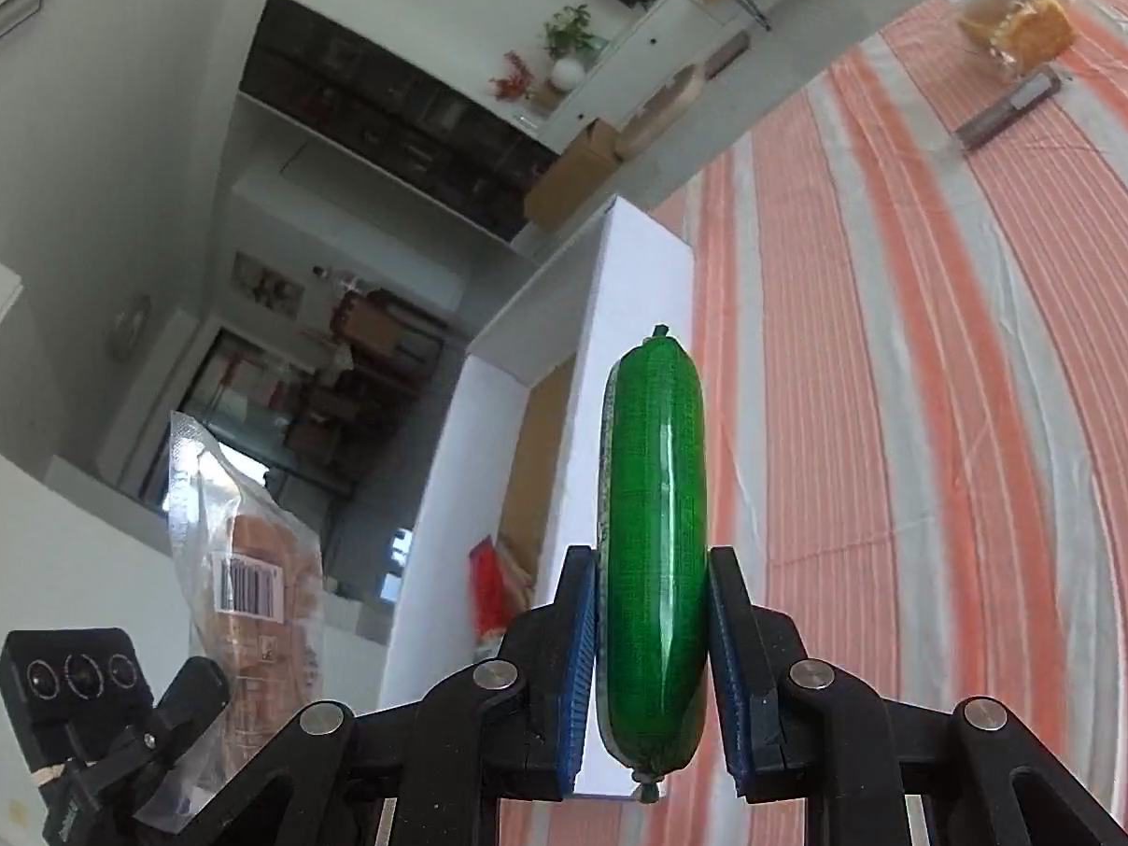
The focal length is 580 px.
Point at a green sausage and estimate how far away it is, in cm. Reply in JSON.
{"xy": [656, 564], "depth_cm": 10.0}
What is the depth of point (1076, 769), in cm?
14.1
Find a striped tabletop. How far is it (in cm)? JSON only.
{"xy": [1072, 405], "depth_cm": 21.2}
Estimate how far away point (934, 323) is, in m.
0.298
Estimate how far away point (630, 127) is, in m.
2.709
